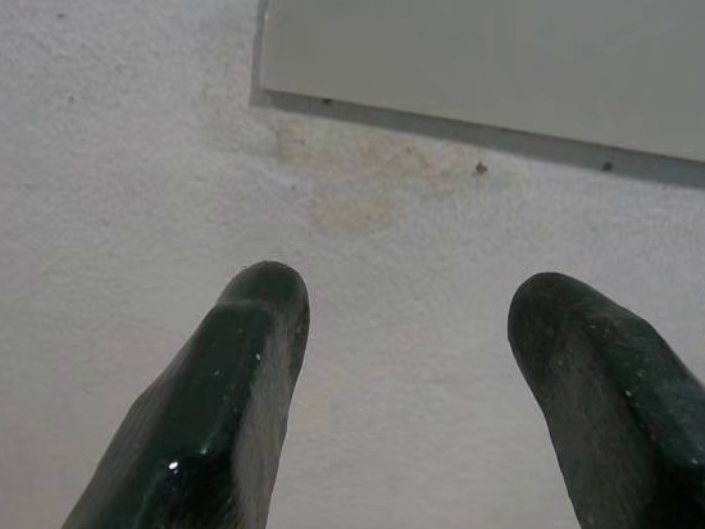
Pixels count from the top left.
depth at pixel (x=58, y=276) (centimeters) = 23.4
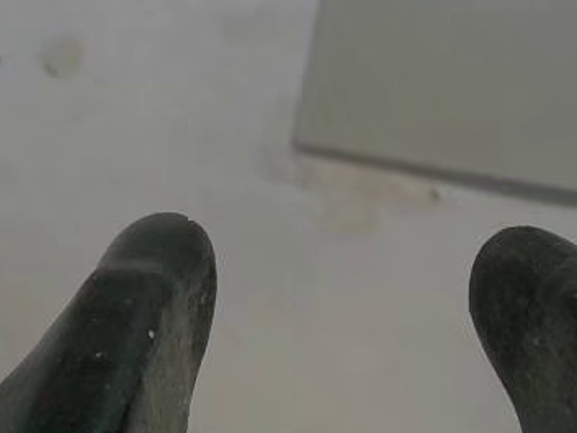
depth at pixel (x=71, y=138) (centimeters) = 41.9
